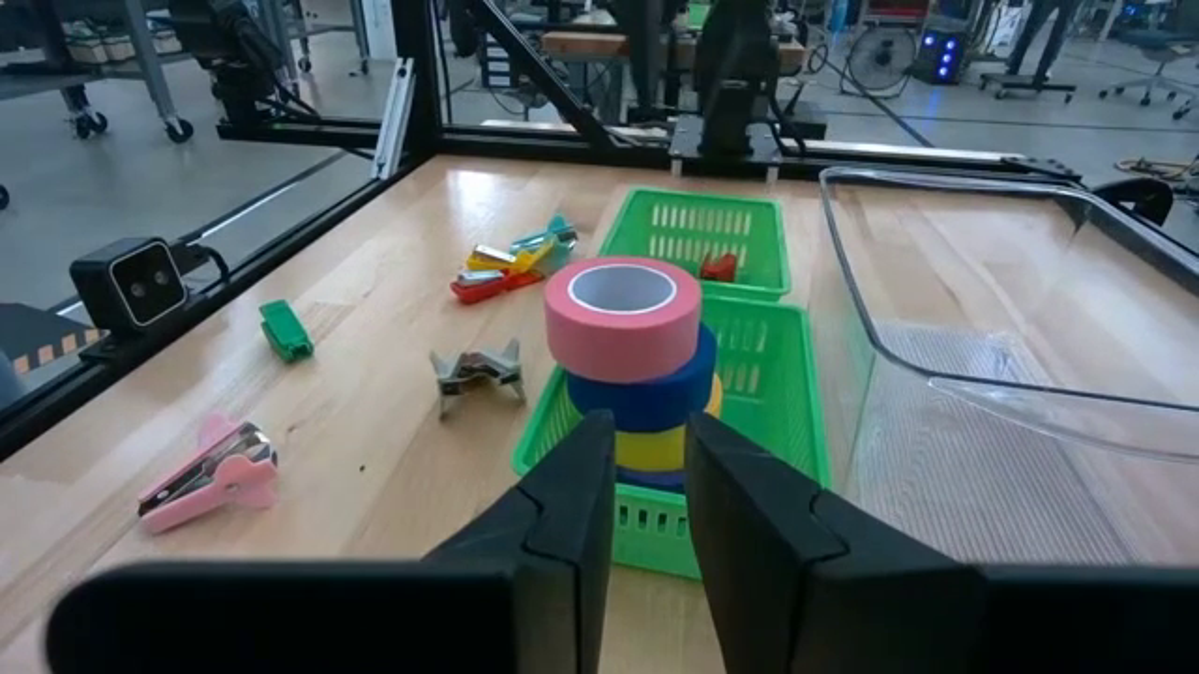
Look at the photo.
[request] If I crop a thin strip at a time from the right side, which of the stapler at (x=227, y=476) or the pink tape roll stays in the picture longer?
[reply] the stapler
[request] Would pulling the stapler to the right bring it closer to the centre of the photo?
[reply] yes
[request] Viewed upside down, would the pink tape roll look lower in the photo than the stapler?
[reply] yes
